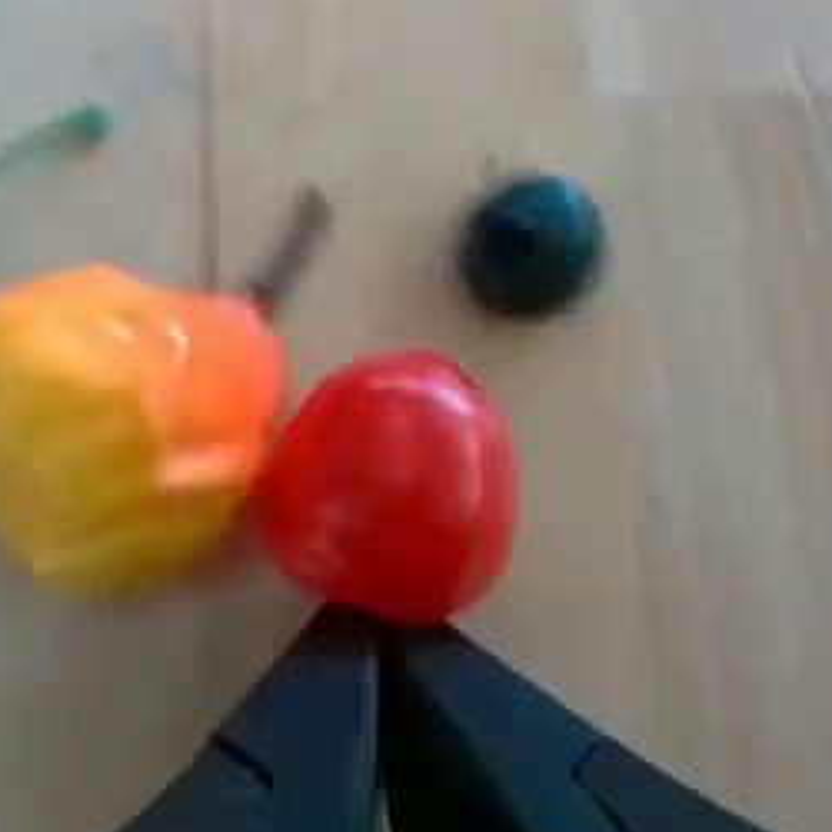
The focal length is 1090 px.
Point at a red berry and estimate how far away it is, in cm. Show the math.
Position in the image: (387, 484)
Opposite edges: (337, 602), (465, 372)
Span in pixels = sqrt((465 - 337)^2 + (602 - 372)^2) = 263 px
Actual span ≈ 2.5 cm
Distance from the camera = focal length * actual span / span in pixels = 1090 * 2.5 / 263 = 10.4 cm
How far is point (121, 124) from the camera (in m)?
0.124
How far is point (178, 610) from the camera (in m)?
0.115
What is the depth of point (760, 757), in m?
0.111
